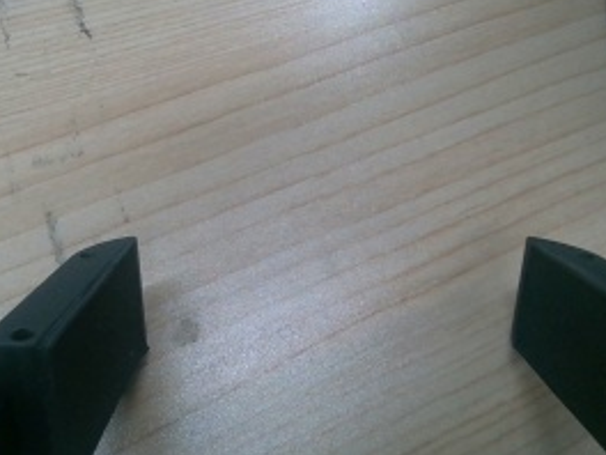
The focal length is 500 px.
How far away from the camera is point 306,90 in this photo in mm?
138

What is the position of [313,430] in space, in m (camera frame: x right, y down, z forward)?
(0.002, 0.041, 0.099)

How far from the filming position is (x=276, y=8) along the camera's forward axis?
0.152 m

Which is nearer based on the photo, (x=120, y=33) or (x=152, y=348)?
(x=152, y=348)

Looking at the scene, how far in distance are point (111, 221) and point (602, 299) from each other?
9.9 centimetres

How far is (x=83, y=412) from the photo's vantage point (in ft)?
0.221

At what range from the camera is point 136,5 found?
14.8 centimetres

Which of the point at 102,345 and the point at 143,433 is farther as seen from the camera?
the point at 143,433

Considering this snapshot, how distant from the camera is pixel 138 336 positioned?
0.093m

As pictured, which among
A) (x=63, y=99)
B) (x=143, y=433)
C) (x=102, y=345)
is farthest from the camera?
(x=63, y=99)

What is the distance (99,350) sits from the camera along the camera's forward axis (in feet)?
0.237

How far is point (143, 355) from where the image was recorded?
10.2 centimetres

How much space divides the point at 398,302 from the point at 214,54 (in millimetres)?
86

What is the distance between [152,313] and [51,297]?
0.039 m

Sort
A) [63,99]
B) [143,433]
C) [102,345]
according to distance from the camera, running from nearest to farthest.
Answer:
[102,345]
[143,433]
[63,99]

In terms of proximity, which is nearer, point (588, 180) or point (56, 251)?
point (56, 251)

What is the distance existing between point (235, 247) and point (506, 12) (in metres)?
0.115

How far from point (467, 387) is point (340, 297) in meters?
0.032

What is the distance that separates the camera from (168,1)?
0.493 ft

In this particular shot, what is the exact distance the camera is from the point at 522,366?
10.8 cm

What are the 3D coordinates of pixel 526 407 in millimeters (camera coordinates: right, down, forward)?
(46, 37, 104)

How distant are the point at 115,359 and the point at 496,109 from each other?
0.118 metres

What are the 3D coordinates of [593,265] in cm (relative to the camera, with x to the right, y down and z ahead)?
(4.6, 0.6, 8.1)
